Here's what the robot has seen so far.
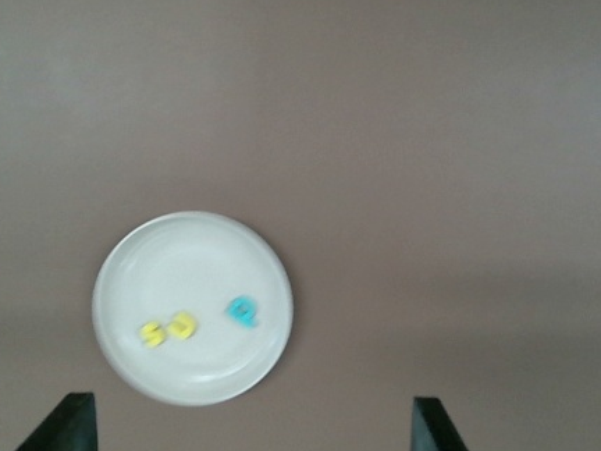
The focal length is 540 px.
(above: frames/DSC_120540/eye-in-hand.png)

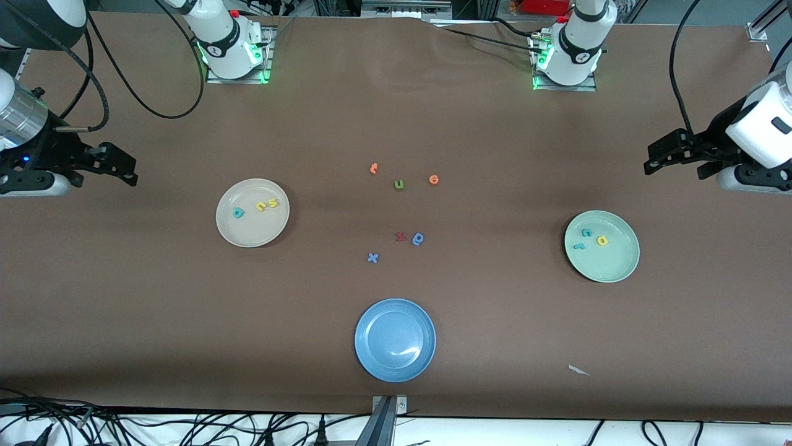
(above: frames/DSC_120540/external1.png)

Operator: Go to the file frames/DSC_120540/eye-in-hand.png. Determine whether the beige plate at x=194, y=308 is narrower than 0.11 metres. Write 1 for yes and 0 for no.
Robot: 0
